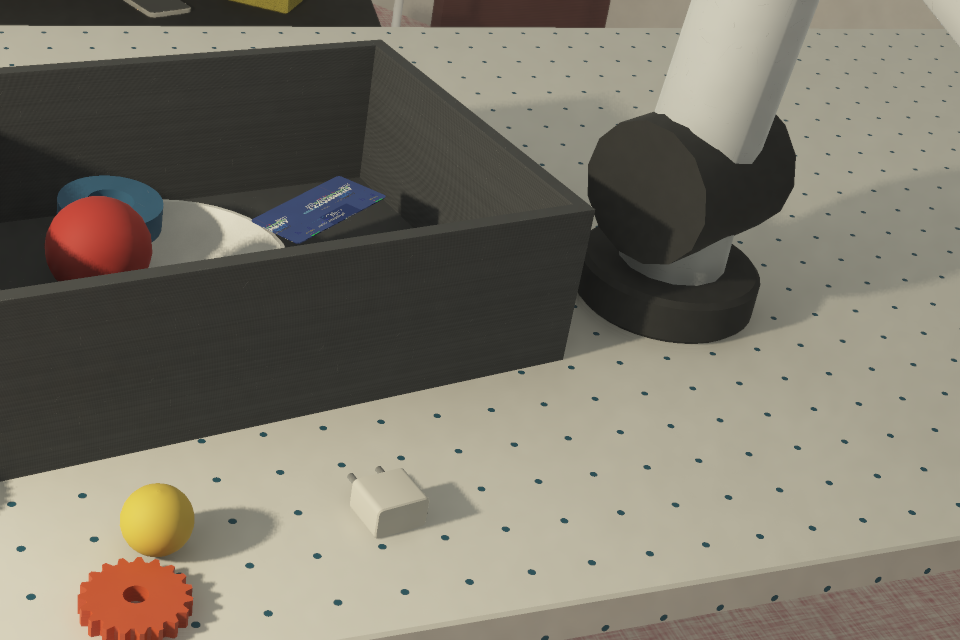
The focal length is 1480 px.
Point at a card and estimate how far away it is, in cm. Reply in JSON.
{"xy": [318, 209], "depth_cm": 107.7}
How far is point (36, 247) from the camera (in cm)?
106.3
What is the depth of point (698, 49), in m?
1.01
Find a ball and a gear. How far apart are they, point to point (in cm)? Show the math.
Ball: at (157, 520), depth: about 78.6 cm
Gear: at (128, 586), depth: about 77.1 cm
Difference in the image plane: about 3.4 cm
Depth difference = 78.6 - 77.1 = 1.5 cm
Total distance = sqrt(difference in the image plane^2 + depth difference^2) = sqrt(3.4^2 + 1.5^2) = 3.7 cm
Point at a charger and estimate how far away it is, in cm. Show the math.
Pixel: (388, 502)
Edge pixels: (352, 508), (422, 491)
Size in pixels = sqrt((422 - 352)^2 + (508 - 491)^2) = 72 px
True size: about 4.2 cm
Depth = focal length * true size / size in pixels = 1480 * 4.2 / 72 = 86.3 cm
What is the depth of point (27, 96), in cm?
104.5
